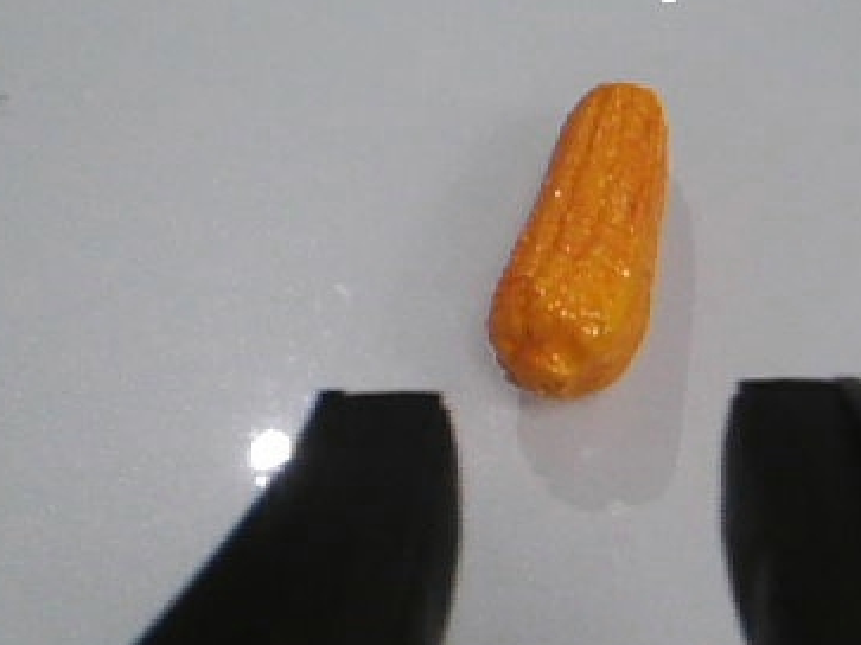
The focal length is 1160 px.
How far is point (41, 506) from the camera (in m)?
0.33
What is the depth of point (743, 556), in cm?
10.5
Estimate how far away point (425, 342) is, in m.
0.38
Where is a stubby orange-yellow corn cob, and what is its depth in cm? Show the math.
Pixel: (577, 283)
Opposite edges: (529, 214), (656, 267)
Apparent size = √((656 − 529)² + (267 − 214)²) = 138 px
Physical size ≈ 4.3 cm
Depth = focal length × physical size ÷ apparent size = 1160 × 4.3 ÷ 138 = 36.1 cm
